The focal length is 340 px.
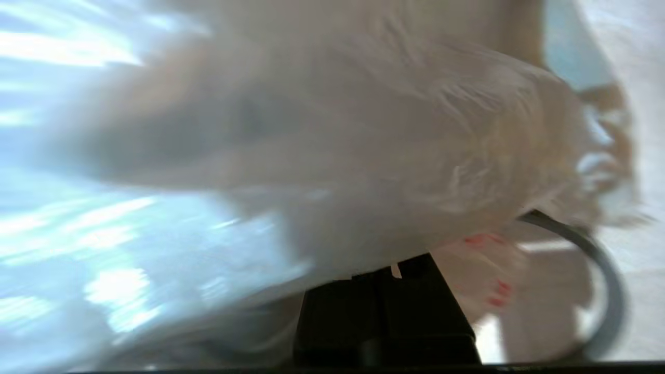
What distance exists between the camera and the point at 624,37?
232mm

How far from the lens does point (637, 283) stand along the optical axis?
311 mm

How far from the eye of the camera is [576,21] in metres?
0.240

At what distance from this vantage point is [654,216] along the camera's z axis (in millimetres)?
281

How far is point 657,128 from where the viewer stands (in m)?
0.252

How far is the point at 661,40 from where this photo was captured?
0.748ft

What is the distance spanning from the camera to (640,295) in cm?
31.6

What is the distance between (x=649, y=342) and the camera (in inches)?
13.17
